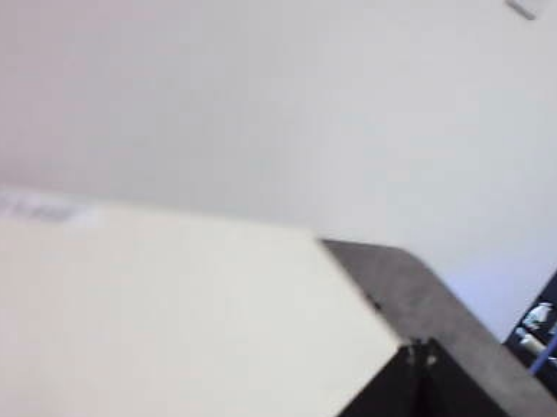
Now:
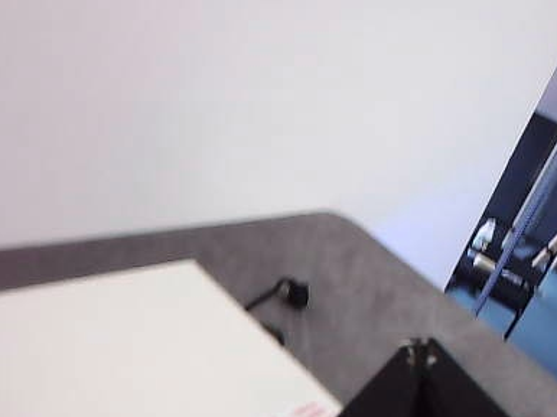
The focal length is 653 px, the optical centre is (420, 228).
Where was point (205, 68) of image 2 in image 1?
[328, 82]
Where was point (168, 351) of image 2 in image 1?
[285, 296]
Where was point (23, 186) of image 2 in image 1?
[147, 156]
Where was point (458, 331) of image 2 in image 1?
[516, 384]
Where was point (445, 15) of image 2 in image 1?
[548, 80]
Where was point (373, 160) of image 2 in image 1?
[453, 207]
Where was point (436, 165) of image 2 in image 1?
[510, 226]
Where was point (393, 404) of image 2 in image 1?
on the gripper
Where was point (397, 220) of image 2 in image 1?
[462, 274]
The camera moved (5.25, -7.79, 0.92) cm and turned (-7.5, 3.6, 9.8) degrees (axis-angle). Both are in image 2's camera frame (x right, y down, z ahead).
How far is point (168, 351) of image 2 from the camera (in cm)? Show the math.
In image 1: (285, 296)
Lens distortion: small
With the camera's turn undone = (285, 296) rotated by (7.5, -3.6, -9.8) degrees = (249, 237)
Disparity in y = 237 - 351 = -114 px
Pixels from centre = 237 - 228 = 9 px
Depth = (focal length * move down - pixels from centre * move ahead) / disparity = (653 * (-7.79) - 9 * 0.92) / (-114) = (-5086.87 - 8.28) / (-114) = -5095.15 / (-114) = 44.7 cm
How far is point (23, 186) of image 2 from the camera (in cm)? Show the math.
In image 1: (147, 156)
Lens distortion: small
With the camera's turn undone = (147, 156) rotated by (7.5, -3.6, -9.8) degrees = (76, 119)
Disparity in y = 119 - 186 = -67 px
Pixels from centre = 119 - 228 = -109 px
Depth = (focal length * move down - pixels from centre * move ahead) / disparity = (653 * (-7.79) - (-109) * 0.92) / (-67) = (-5086.87 - (-100.28)) / (-67) = -4986.59 / (-67) = 74.4 cm
